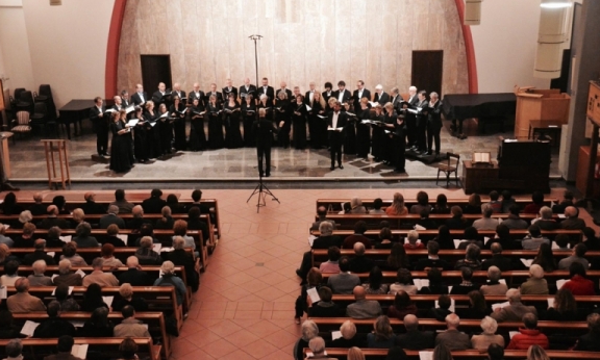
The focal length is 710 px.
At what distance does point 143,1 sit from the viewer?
21.2 meters

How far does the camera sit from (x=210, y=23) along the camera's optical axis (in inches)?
835

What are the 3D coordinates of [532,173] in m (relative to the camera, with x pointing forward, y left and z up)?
(15.25, -5.00, 0.15)

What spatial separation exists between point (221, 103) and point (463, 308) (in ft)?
37.8

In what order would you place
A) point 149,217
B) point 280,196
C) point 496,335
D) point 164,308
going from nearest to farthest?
point 496,335 < point 164,308 < point 149,217 < point 280,196

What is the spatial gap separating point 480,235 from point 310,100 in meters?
8.86

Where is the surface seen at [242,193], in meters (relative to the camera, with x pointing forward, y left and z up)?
(15.68, 1.28, -0.29)

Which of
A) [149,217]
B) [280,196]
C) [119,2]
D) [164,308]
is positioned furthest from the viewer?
[119,2]

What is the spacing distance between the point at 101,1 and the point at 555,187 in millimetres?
13596

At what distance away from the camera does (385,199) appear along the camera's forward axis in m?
14.7

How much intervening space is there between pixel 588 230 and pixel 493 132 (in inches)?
383

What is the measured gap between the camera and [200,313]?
10618 millimetres

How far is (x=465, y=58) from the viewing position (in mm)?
21069

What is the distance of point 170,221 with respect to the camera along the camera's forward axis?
38.2ft

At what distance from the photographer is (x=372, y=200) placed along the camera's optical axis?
13255 millimetres

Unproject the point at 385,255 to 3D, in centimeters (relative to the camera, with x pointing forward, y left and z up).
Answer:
(1035, -126, -110)

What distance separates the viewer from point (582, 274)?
9136mm

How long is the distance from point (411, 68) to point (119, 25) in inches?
346

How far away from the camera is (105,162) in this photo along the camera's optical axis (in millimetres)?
17996

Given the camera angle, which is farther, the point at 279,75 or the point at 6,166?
the point at 279,75

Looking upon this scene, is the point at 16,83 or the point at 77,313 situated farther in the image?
the point at 16,83

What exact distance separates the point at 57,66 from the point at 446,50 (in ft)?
38.2

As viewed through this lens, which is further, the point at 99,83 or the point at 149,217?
the point at 99,83
